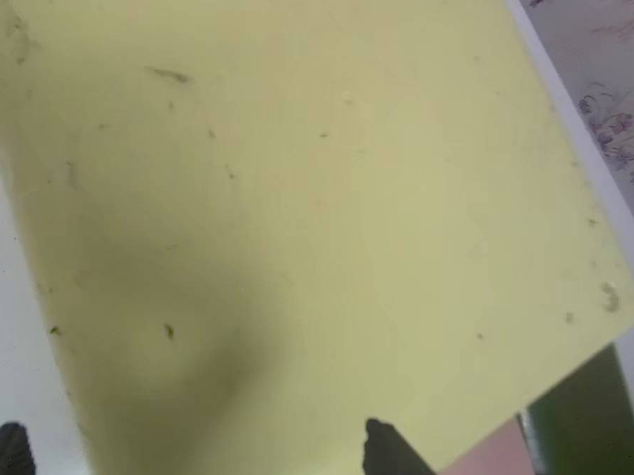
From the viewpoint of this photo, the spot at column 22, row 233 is 10.6 cm away.
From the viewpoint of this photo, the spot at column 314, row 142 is 14.0 cm away.
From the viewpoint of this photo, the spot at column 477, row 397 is 15.2 cm away.
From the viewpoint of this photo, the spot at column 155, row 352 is 10.9 cm away.
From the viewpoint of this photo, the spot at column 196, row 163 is 12.1 cm away.
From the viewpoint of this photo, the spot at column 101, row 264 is 10.7 cm away.
